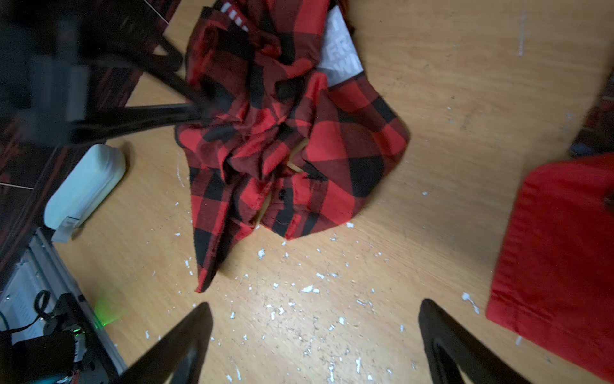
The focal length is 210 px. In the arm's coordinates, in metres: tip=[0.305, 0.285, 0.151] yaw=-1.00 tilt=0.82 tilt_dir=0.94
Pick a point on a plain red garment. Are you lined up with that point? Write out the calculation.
Plain red garment: at (553, 283)
Going straight down, the gripper lands at: (359, 279)
Gap right in the image ≈ 0.150 m
Gap up in the image ≈ 0.002 m
Image right, in the arm's axes = (cos(yaw), sin(yaw)) = (cos(-1.00), sin(-1.00)) = (0.540, -0.841)
Image up, in the arm's axes = (-sin(yaw), cos(yaw)) = (0.841, 0.540)
Move = gap right × image right + gap up × image up = 0.150 × (0.540, -0.841) + 0.002 × (0.841, 0.540) = (0.083, -0.125) m
Goal = tip + move = (0.305, 0.285) + (0.083, -0.125) = (0.388, 0.160) m
Distance to move = √(0.083² + (-0.125)²) = 0.150 m
Lined up (within 0.02 m)? 0.150 ≥ 0.02, so no
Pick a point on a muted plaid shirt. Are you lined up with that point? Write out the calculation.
Muted plaid shirt: at (254, 47)
Going straight down, the gripper lands at: (359, 279)
Gap right in the image ≈ -0.088 m
Gap up in the image ≈ 0.233 m
Image right, in the arm's axes = (cos(yaw), sin(yaw)) = (cos(-1.00), sin(-1.00)) = (0.540, -0.841)
Image up, in the arm's axes = (-sin(yaw), cos(yaw)) = (0.841, 0.540)
Move = gap right × image right + gap up × image up = -0.088 × (0.540, -0.841) + 0.233 × (0.841, 0.540) = (0.148, 0.200) m
Goal = tip + move = (0.305, 0.285) + (0.148, 0.200) = (0.453, 0.485) m
Distance to move = √(0.148² + 0.200²) = 0.249 m
Lined up (within 0.02 m)? 0.249 ≥ 0.02, so no
